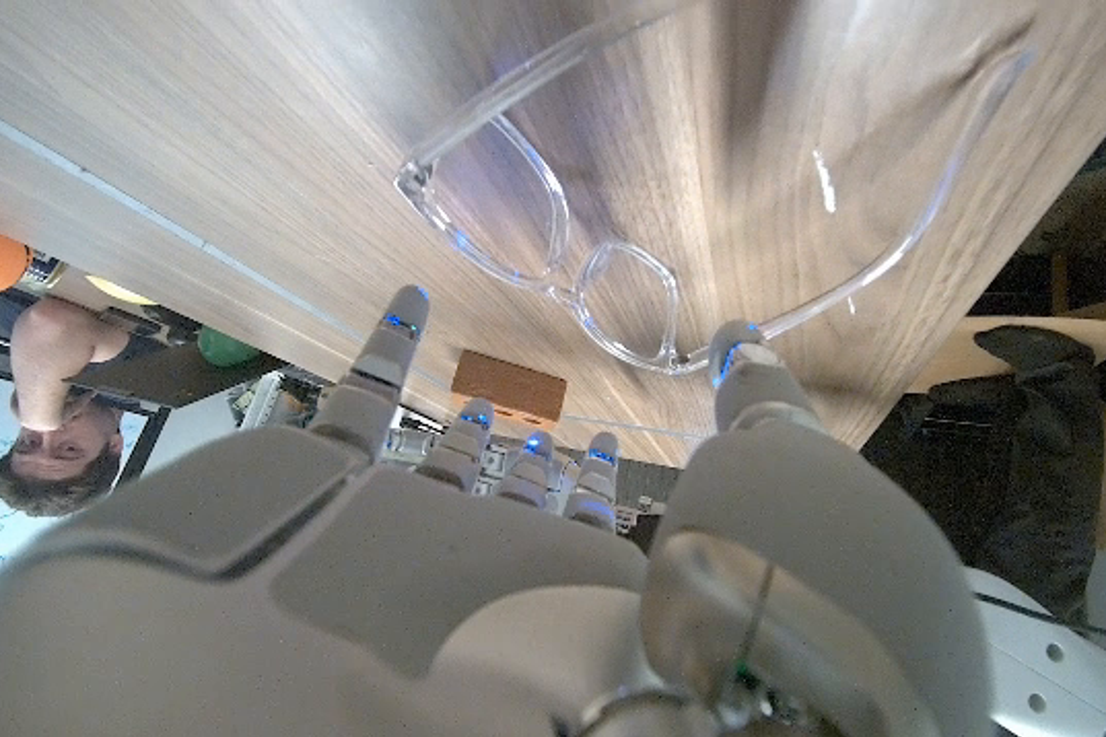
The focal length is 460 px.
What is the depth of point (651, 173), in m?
0.169
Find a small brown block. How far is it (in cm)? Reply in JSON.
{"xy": [524, 392], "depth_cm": 41.3}
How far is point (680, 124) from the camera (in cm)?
14.7
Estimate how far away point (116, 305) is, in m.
0.869
